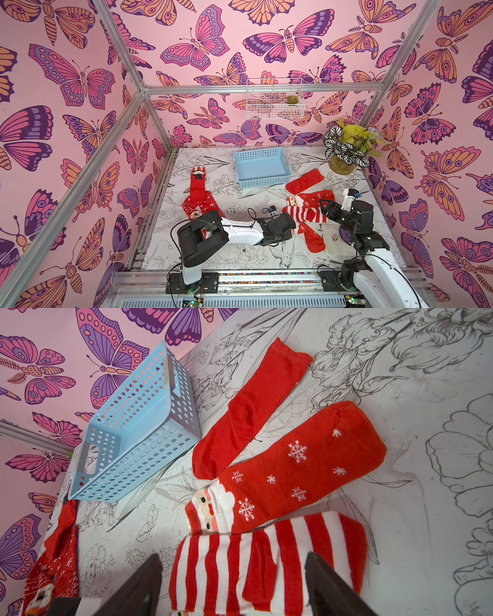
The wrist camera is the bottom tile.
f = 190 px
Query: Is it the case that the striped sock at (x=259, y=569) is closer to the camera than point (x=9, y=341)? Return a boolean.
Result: true
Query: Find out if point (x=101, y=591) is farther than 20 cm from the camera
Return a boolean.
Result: true
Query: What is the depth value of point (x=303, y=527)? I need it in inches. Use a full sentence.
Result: The camera sees point (x=303, y=527) at a depth of 7.4 in.
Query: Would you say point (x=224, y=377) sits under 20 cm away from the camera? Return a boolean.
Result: false
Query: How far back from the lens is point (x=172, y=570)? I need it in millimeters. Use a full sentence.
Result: Relative to the camera, point (x=172, y=570) sits at a depth of 275 mm.
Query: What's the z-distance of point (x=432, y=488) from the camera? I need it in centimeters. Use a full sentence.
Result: Point (x=432, y=488) has a depth from the camera of 16.7 cm.
